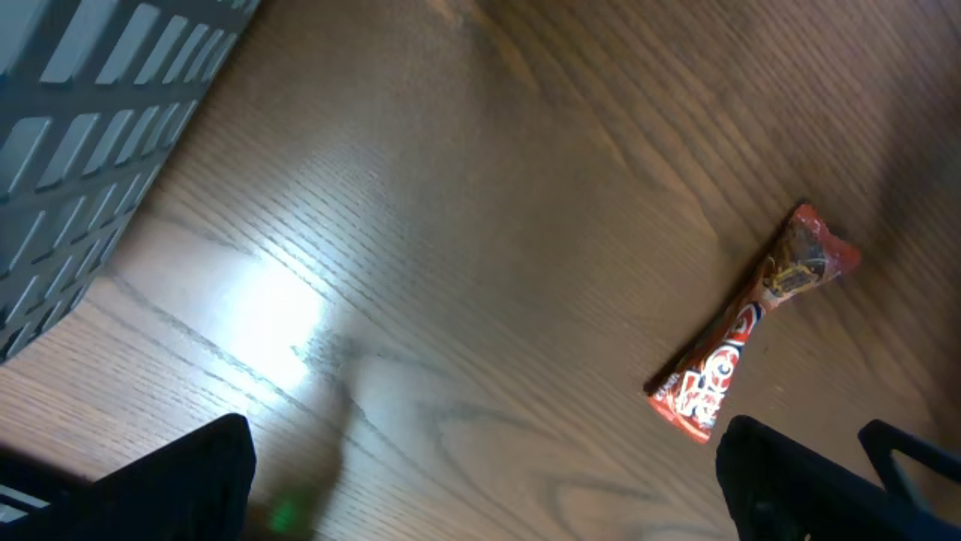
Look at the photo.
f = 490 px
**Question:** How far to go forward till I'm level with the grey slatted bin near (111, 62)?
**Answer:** 93 millimeters

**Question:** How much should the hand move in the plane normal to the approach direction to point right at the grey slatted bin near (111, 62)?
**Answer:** left: 115 millimeters / up: 65 millimeters

